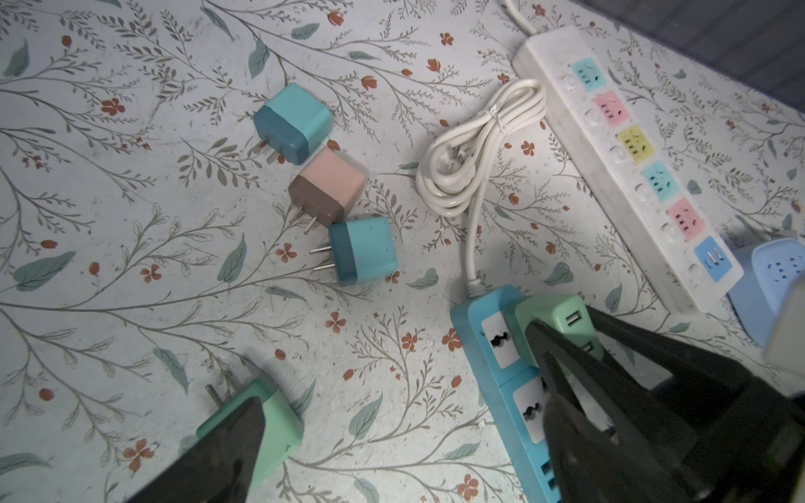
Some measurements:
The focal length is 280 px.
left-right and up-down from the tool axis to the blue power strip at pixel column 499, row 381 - right: 6.8cm and down: 7.6cm
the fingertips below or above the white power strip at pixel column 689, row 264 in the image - below
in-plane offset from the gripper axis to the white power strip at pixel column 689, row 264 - right: 26.9cm and down: 4.0cm
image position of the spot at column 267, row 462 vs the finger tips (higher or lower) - lower
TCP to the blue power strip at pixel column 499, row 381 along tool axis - 7.6cm
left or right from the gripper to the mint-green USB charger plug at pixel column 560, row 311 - right
